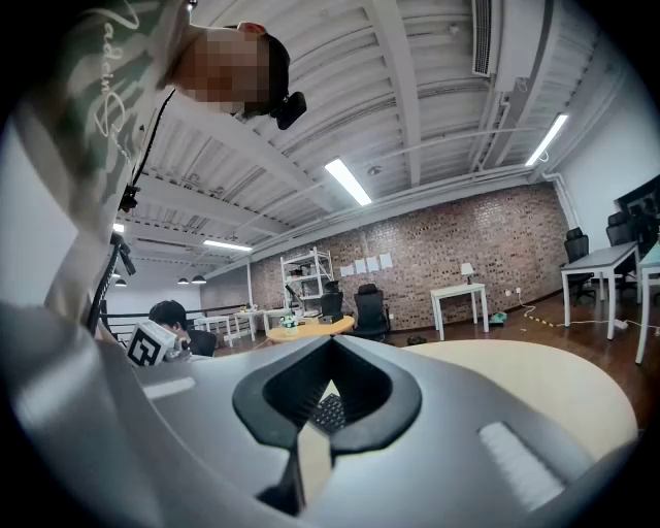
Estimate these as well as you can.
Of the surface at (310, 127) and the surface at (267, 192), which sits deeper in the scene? the surface at (267, 192)
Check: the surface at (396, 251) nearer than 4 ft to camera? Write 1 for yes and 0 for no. 0
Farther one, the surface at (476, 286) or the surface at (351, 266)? the surface at (351, 266)
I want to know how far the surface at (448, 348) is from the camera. 2.0 ft
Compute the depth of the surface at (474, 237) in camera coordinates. 7.6 ft
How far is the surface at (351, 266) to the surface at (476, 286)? 7.9 ft
